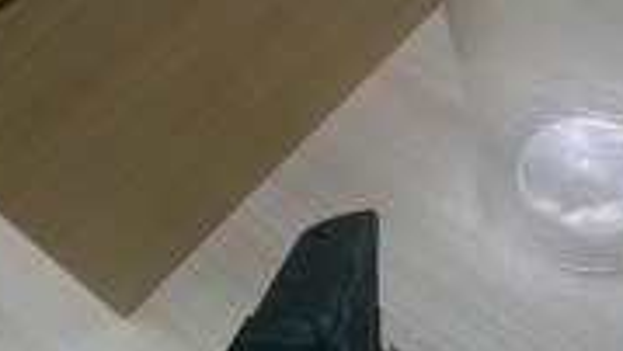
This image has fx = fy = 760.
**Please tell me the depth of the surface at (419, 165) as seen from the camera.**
17.8 centimetres

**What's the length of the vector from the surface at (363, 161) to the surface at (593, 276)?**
6.0 centimetres

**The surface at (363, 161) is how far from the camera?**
18.2 centimetres

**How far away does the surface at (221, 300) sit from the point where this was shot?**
17.0 centimetres

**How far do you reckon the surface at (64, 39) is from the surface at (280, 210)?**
6.7 centimetres

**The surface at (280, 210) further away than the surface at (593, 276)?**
yes

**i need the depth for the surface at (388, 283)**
16.3 centimetres

